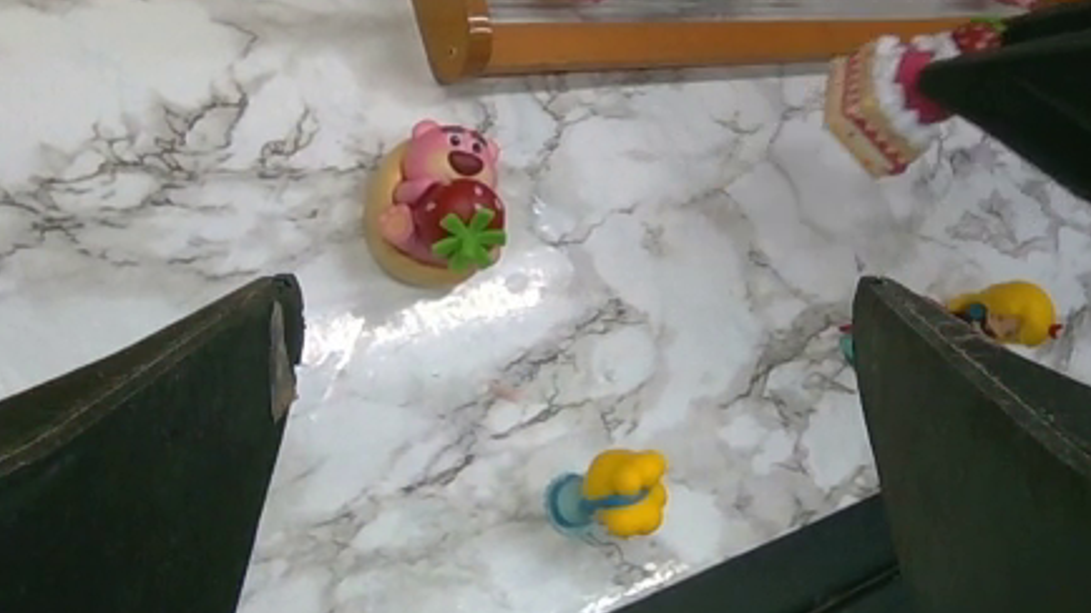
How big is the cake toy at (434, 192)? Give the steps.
True size ≈ 6.2 cm
Edge pixels: (434, 121), (434, 285)
Size in pixels = 285 - 121 = 164 px
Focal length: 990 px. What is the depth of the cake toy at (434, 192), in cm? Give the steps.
Depth = focal length × true size / size in pixels = 990 × 6.2 / 164 = 37.4 cm
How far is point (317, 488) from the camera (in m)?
0.340
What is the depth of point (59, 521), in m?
0.086
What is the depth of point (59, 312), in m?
0.317
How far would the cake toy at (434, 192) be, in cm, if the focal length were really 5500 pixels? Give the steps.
Depth = focal length × true size / size in pixels = 5500 × 6.2 / 164 = 207.9 cm
